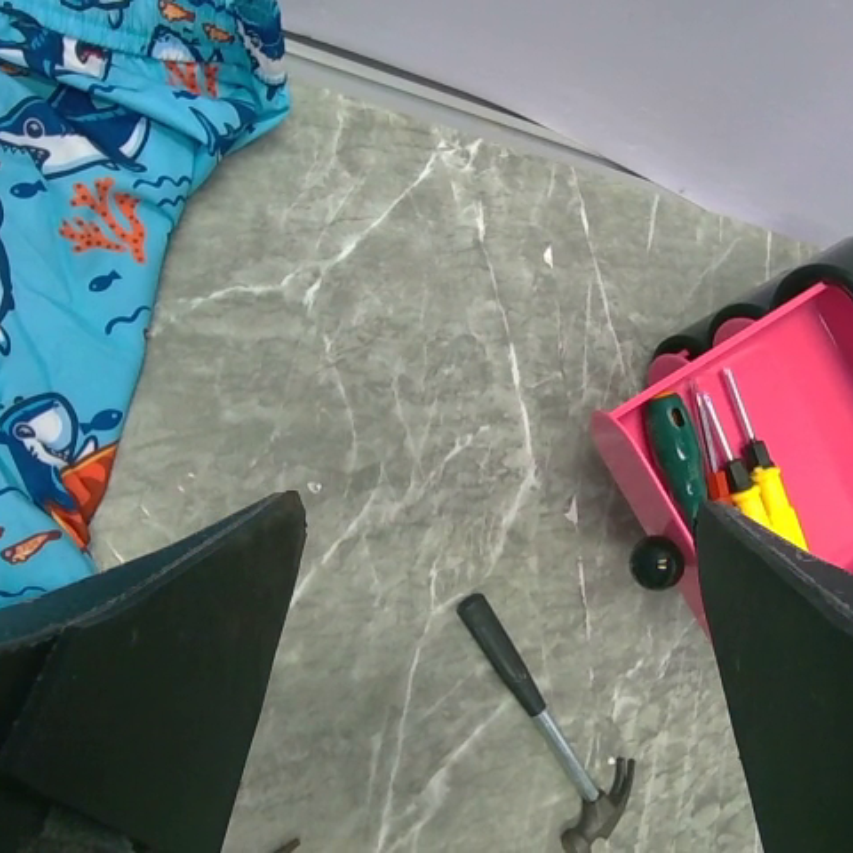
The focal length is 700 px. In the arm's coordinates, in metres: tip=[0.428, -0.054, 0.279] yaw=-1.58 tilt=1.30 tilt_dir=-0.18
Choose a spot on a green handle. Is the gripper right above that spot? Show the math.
Green handle: pixel (672, 436)
Where the gripper would land: (253, 619)
Gap right in the image ≈ 0.187 m
Gap up in the image ≈ 0.103 m
Image right, in the arm's axes = (cos(yaw), sin(yaw)) = (cos(-1.58), sin(-1.58)) = (-0.009, -1.000)
Image up, in the arm's axes = (-sin(yaw), cos(yaw)) = (1.000, -0.009)
Move = gap right × image right + gap up × image up = 0.187 × (-0.009, -1.000) + 0.103 × (1.000, -0.009) = (0.101, -0.188) m
New position = tip + move = (0.428, -0.054) + (0.101, -0.188) = (0.529, -0.242) m
Length of the move = √(0.101² + (-0.188)²) = 0.213 m
Lined up (within 0.02 m)? 0.213 ≥ 0.02, so no
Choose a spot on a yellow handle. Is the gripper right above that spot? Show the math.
Yellow handle: pixel (782, 502)
Where the gripper would land: (253, 619)
Gap right in the image ≈ 0.266 m
Gap up in the image ≈ 0.074 m
Image right, in the arm's axes = (cos(yaw), sin(yaw)) = (cos(-1.58), sin(-1.58)) = (-0.009, -1.000)
Image up, in the arm's axes = (-sin(yaw), cos(yaw)) = (1.000, -0.009)
Move = gap right × image right + gap up × image up = 0.266 × (-0.009, -1.000) + 0.074 × (1.000, -0.009) = (0.072, -0.267) m
New position = tip + move = (0.428, -0.054) + (0.072, -0.267) = (0.500, -0.321) m
Length of the move = √(0.072² + (-0.267)²) = 0.277 m
Lined up (within 0.02 m)? 0.277 ≥ 0.02, so no
